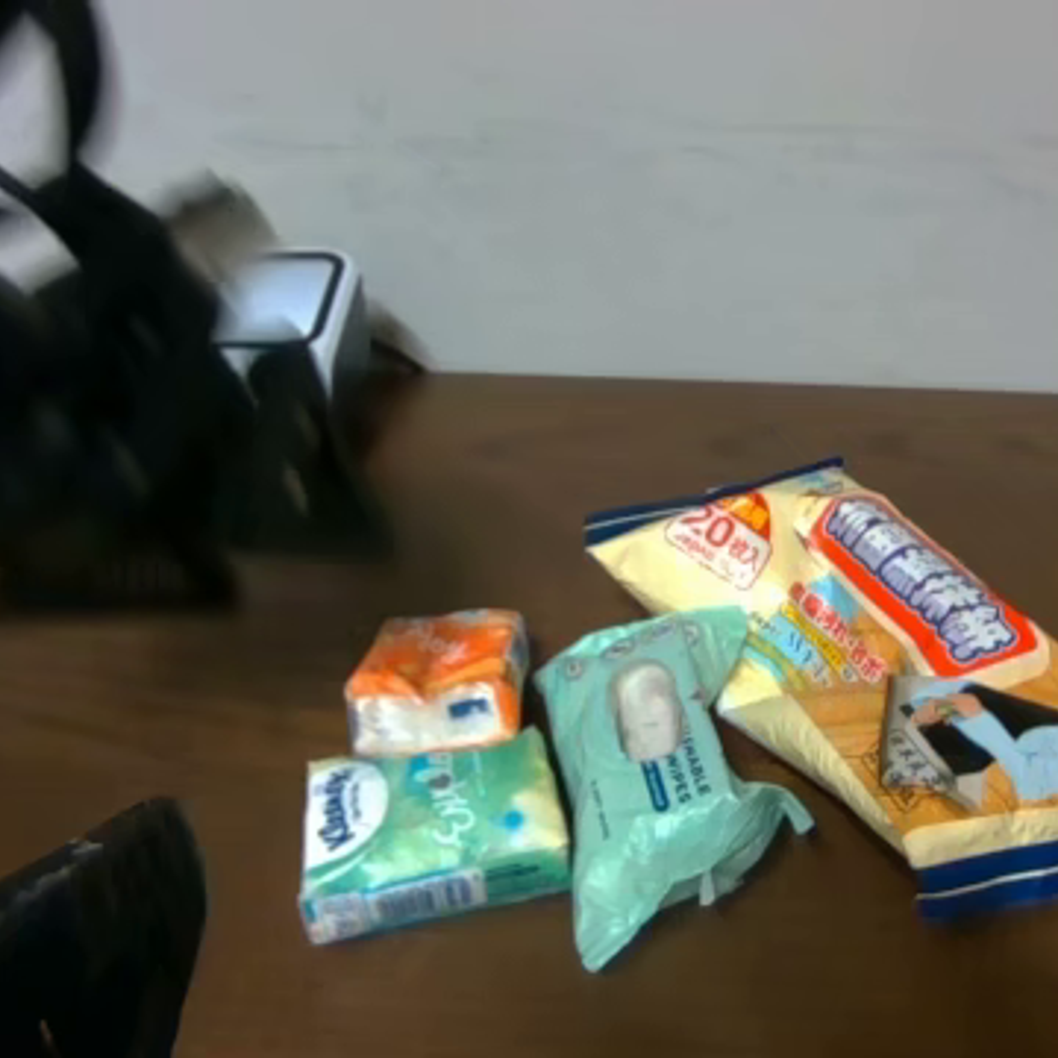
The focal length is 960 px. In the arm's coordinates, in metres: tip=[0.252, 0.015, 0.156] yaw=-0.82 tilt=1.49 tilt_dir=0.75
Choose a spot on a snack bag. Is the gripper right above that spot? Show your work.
Snack bag: pixel (797, 545)
Where the gripper would land: below the image
Offset right in the image ~ 0.046 m
Offset up in the image ~ 0.228 m
Image right, in the arm's axes = (cos(yaw), sin(yaw)) = (cos(-0.82), sin(-0.82)) = (0.682, -0.731)
Image up, in the arm's axes = (-sin(yaw), cos(yaw)) = (0.731, 0.682)
Move = offset right * image right + offset up * image up = 0.046 * (0.682, -0.731) + 0.228 * (0.731, 0.682) = (0.198, 0.122) m
Goal = tip + move = (0.252, 0.015) + (0.198, 0.122) = (0.450, 0.137) m
Length of the move = sqrt(0.198**2 + 0.122**2) = 0.233 m
Lined up (within 0.02 m)? 0.233 >= 0.02, so no
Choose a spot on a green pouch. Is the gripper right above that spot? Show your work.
Green pouch: pixel (680, 824)
Where the gripper would land: below the image
Offset right in the image ~ 0.004 m
Offset up in the image ~ 0.123 m
Image right, in the arm's axes = (cos(yaw), sin(yaw)) = (cos(-0.82), sin(-0.82)) = (0.682, -0.731)
Image up, in the arm's axes = (-sin(yaw), cos(yaw)) = (0.731, 0.682)
Move = offset right * image right + offset up * image up = 0.004 * (0.682, -0.731) + 0.123 * (0.731, 0.682) = (0.093, 0.081) m
Goal = tip + move = (0.252, 0.015) + (0.093, 0.081) = (0.345, 0.096) m
Length of the move = sqrt(0.093**2 + 0.081**2) = 0.123 m
Lined up (within 0.02 m)? 0.123 >= 0.02, so no
